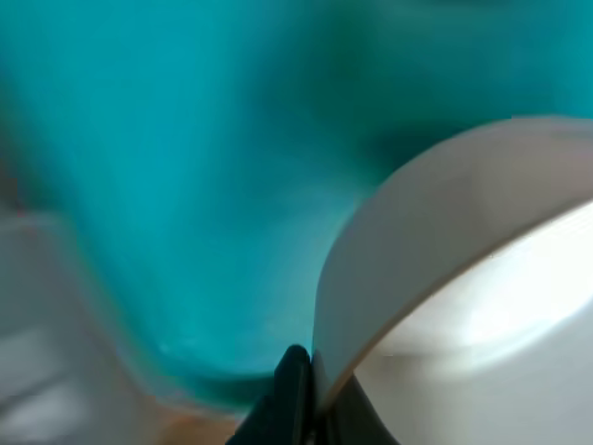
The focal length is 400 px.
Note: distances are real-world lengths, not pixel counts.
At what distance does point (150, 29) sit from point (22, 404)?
0.167 metres

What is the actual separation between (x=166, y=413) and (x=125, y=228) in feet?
0.465

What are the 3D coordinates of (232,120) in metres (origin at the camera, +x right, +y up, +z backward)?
(-0.027, 0.043, -0.172)

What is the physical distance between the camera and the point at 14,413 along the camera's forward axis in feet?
0.572

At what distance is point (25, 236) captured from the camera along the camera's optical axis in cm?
18.4

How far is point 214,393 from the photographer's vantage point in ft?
0.805

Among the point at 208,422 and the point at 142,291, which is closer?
the point at 142,291

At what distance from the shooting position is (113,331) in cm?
22.6

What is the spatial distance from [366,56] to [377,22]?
1.2 centimetres

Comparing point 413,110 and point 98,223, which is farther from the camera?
point 98,223

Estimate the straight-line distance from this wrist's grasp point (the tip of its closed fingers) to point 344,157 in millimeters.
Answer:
101

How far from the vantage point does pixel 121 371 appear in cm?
23.2

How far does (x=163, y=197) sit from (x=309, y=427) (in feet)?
0.478

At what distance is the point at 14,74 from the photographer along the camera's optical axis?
0.172m

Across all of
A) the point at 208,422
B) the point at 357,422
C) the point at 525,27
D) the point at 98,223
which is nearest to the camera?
the point at 357,422

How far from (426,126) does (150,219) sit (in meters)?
0.135

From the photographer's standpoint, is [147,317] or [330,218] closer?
[330,218]

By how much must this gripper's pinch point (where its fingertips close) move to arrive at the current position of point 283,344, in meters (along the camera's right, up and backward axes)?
(-0.011, -0.034, -0.129)

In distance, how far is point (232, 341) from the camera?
228 millimetres

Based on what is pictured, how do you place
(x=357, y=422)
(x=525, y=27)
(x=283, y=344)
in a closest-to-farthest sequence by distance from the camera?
(x=357, y=422), (x=525, y=27), (x=283, y=344)

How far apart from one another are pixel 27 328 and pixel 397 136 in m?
0.181

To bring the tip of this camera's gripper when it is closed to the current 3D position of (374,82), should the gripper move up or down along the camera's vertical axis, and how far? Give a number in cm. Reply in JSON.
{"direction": "up", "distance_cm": 8.9}

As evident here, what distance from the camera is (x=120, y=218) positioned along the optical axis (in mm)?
200

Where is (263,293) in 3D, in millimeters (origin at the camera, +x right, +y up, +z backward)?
(-17, -37, -210)

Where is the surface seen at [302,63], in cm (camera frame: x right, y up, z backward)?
(0.2, 6.2, -15.7)

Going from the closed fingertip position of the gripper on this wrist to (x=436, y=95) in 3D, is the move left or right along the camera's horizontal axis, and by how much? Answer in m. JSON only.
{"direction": "right", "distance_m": 0.052}

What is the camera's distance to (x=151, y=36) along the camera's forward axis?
0.160 m
